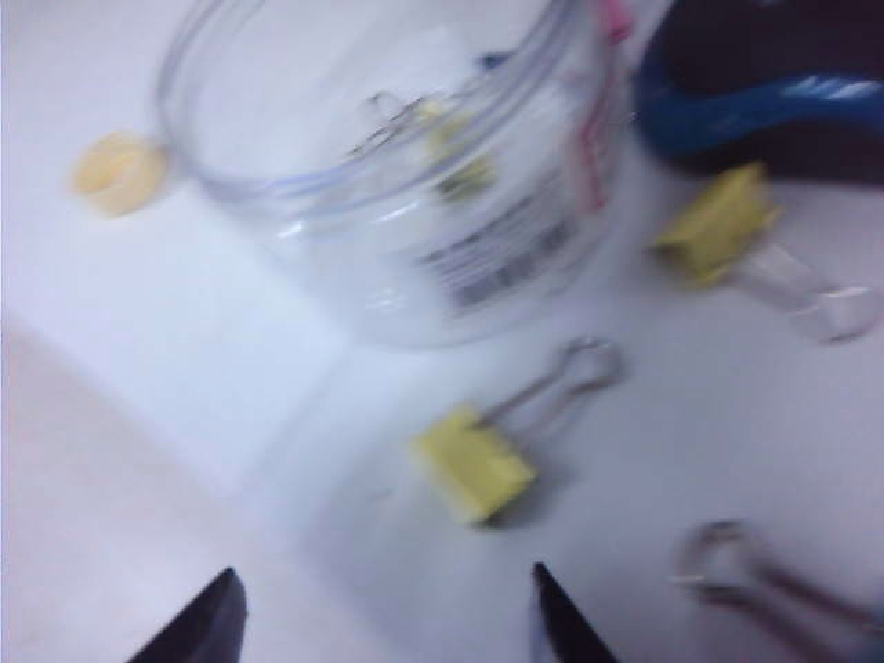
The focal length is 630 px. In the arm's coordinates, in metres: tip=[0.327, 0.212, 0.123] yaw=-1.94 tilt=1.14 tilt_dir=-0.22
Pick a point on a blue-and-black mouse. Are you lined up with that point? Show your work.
Blue-and-black mouse: at (774, 98)
Going straight down, the gripper lands at: (480, 622)
Offset right in the picture ≈ 0.076 m
Offset up in the picture ≈ 0.094 m
Picture right, in the arm's axes = (cos(yaw), sin(yaw)) = (cos(-1.94), sin(-1.94)) = (-0.361, -0.933)
Picture up, in the arm's axes = (-sin(yaw), cos(yaw)) = (0.933, -0.361)
Move = offset right × picture right + offset up × picture up = 0.076 × (-0.361, -0.933) + 0.094 × (0.933, -0.361) = (0.060, -0.105) m
Goal = tip + move = (0.327, 0.212) + (0.060, -0.105) = (0.387, 0.107) m
Distance to move = √(0.060² + (-0.105)²) = 0.121 m
Lined up (within 0.02 m)? 0.121 ≥ 0.02, so no
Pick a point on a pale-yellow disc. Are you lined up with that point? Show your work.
Pale-yellow disc: at (116, 174)
Going straight down, the gripper lands at: (480, 622)
Offset right in the picture ≈ -0.143 m
Offset up in the picture ≈ 0.162 m
Picture right, in the arm's axes = (cos(yaw), sin(yaw)) = (cos(-1.94), sin(-1.94)) = (-0.361, -0.933)
Picture up, in the arm's axes = (-sin(yaw), cos(yaw)) = (0.933, -0.361)
Move = offset right × picture right + offset up × picture up = -0.143 × (-0.361, -0.933) + 0.162 × (0.933, -0.361) = (0.203, 0.075) m
Goal = tip + move = (0.327, 0.212) + (0.203, 0.075) = (0.530, 0.287) m
Distance to move = √(0.203² + 0.075²) = 0.216 m
Lined up (within 0.02 m)? 0.216 ≥ 0.02, so no
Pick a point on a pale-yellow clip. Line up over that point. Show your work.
Pale-yellow clip: at (456, 154)
Going straight down, the gripper lands at: (480, 622)
Offset right in the picture ≈ 0.014 m (as if seen from straight overhead; perspective puts the point's pixel left of the landing spot)
Offset up in the picture ≈ 0.072 m
Picture right, in the arm's axes = (cos(yaw), sin(yaw)) = (cos(-1.94), sin(-1.94)) = (-0.361, -0.933)
Picture up, in the arm's axes = (-sin(yaw), cos(yaw)) = (0.933, -0.361)
Move = offset right × picture right + offset up × picture up = 0.014 × (-0.361, -0.933) + 0.072 × (0.933, -0.361) = (0.062, -0.039) m
Goal = tip + move = (0.327, 0.212) + (0.062, -0.039) = (0.389, 0.173) m
Distance to move = √(0.062² + (-0.039)²) = 0.073 m
Already lined up (within 0.02 m)? 0.073 ≥ 0.02, so no
